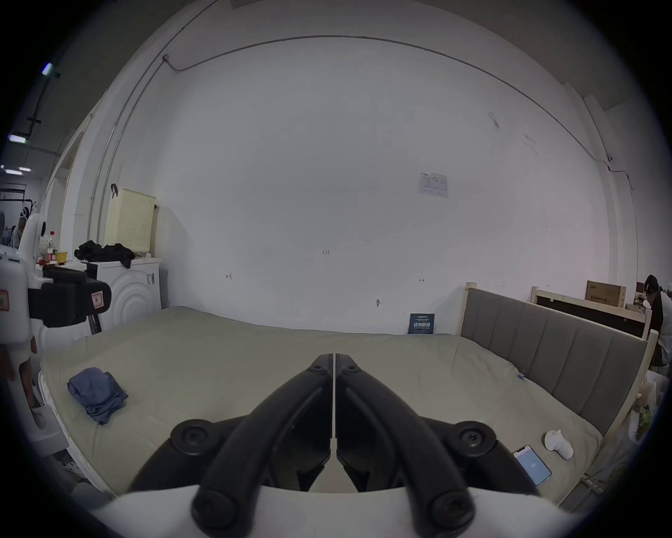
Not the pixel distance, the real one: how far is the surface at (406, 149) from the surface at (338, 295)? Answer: 1.061 m
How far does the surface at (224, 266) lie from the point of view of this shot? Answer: 1.201 m
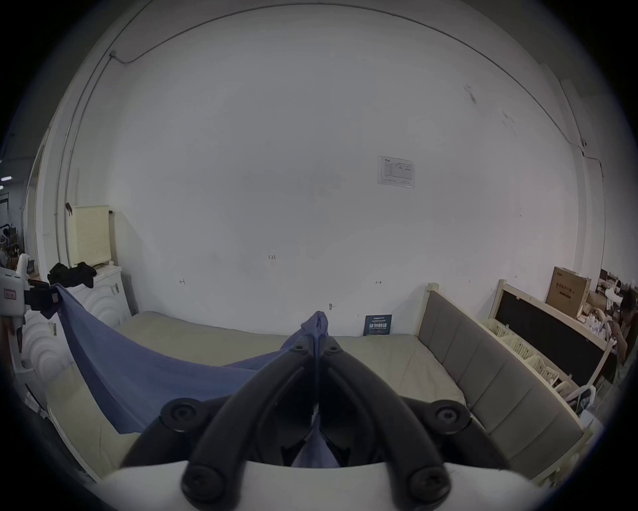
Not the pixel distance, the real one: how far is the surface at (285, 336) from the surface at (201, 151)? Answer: 1.225 m
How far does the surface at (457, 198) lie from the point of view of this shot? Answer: 0.956 m
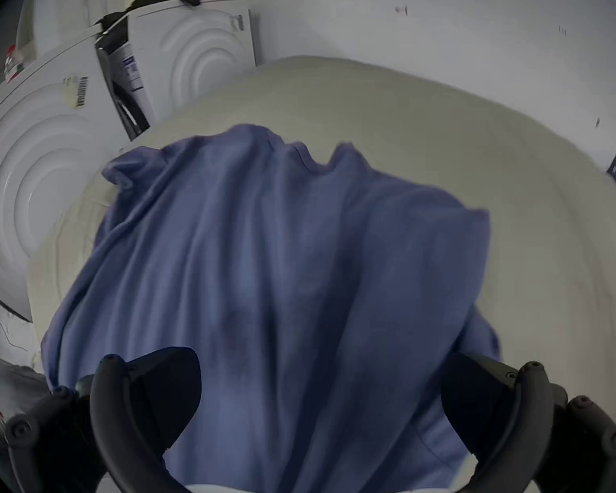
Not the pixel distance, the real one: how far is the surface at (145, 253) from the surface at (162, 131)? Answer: 0.312 m
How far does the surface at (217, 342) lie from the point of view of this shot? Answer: 0.150 m
